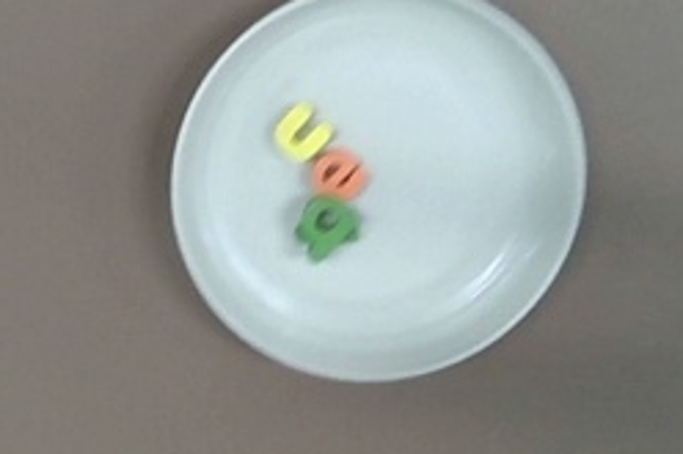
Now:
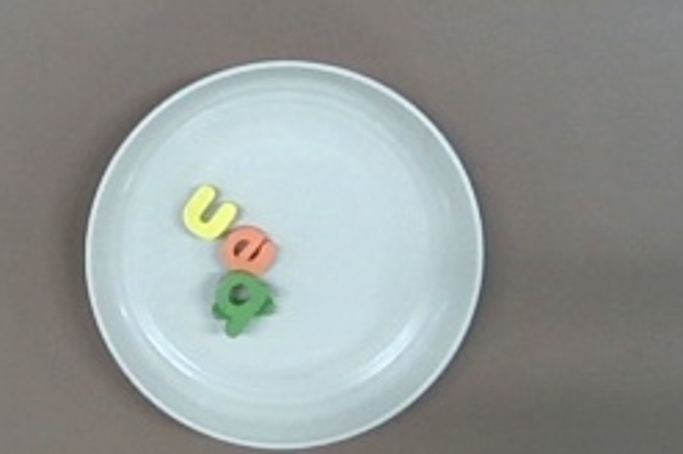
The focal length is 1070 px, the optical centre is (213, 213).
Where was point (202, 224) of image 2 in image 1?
[294, 143]
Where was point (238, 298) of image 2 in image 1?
[324, 224]
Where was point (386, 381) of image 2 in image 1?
[464, 320]
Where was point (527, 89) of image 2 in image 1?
[645, 32]
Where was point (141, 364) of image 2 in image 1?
[217, 282]
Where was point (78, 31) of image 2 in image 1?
out of view
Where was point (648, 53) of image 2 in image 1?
out of view
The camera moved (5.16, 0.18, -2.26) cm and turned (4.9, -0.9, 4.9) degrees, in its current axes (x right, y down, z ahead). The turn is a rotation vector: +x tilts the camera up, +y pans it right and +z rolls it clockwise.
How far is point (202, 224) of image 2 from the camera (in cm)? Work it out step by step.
Same point in image 1: (294, 143)
Lens distortion: small
With the camera's turn undone = (294, 143) rotated by (-4.9, 0.9, -4.9) degrees = (308, 227)
Parallax in x = 308 − 202 = 106 px
Pixels from centre = 308 − 213 = 95 px
Depth = (focal length × move right − pixels from centre × move ahead) / parallax = (1070 × 5.16 − 95 × (-2.26)) / 106 = (5521.2 − (-214.7)) / 106 = 5735.9 / 106 = 54.1 cm
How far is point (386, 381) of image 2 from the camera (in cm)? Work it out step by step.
Same point in image 1: (464, 320)
Lens distortion: small
With the camera's turn undone = (464, 320) rotated by (-4.9, 0.9, -4.9) degrees = (497, 391)
Parallax in x = 497 − 386 = 111 px
Pixels from centre = 497 − 213 = 284 px
Depth = (focal length × move right − pixels from centre × move ahead) / parallax = (1070 × 5.16 − 284 × (-2.26)) / 111 = (5521.2 − (-641.84)) / 111 = 6163.04 / 111 = 55.5 cm
